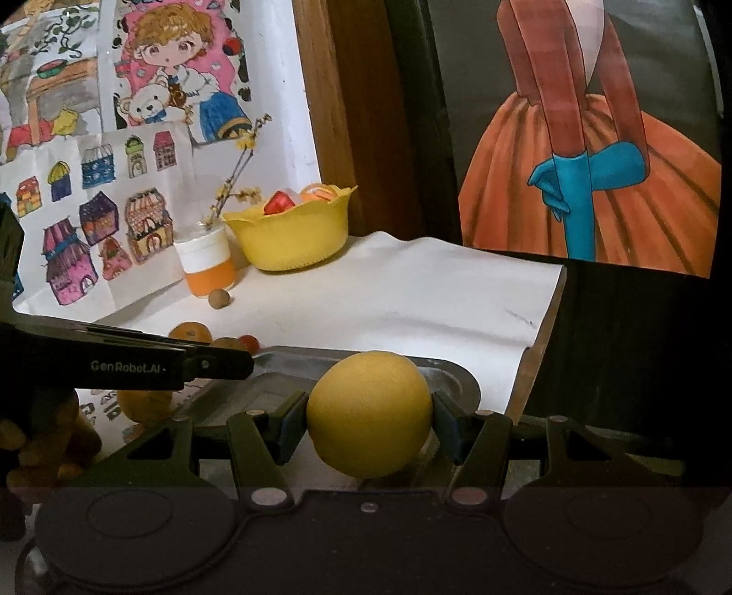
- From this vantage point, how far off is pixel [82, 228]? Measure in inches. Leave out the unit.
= 13
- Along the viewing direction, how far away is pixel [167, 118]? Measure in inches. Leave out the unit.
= 16
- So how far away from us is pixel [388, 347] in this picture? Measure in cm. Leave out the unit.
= 29
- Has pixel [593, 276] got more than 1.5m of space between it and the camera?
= No
